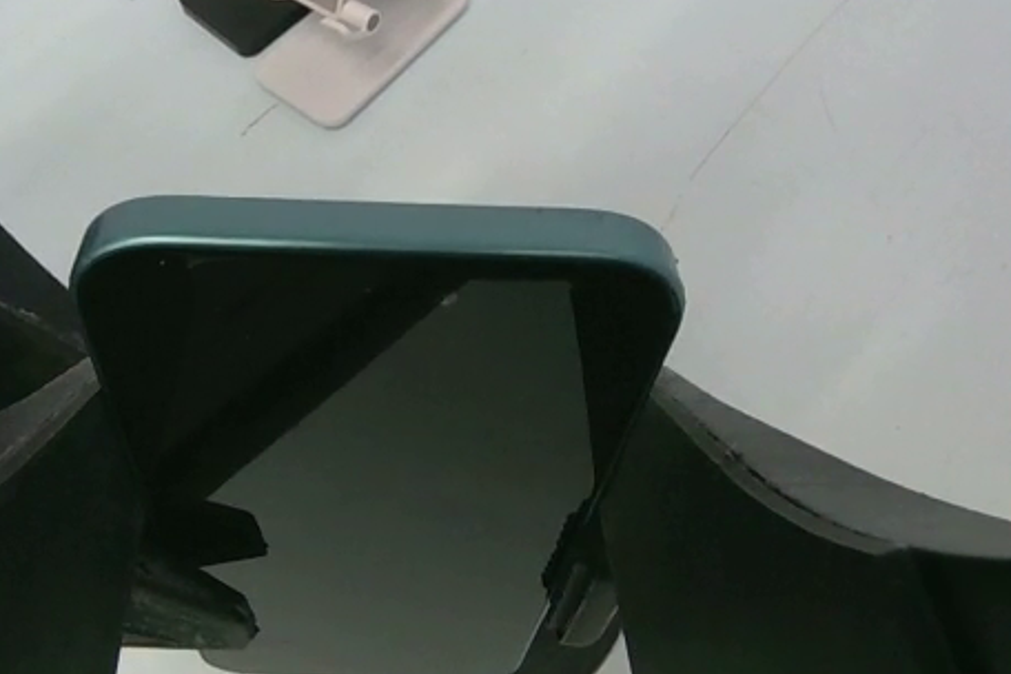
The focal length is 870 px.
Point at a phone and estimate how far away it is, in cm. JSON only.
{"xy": [393, 451], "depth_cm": 11.5}
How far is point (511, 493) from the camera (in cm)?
12.3
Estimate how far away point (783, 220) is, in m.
0.365
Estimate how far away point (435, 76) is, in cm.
44.5
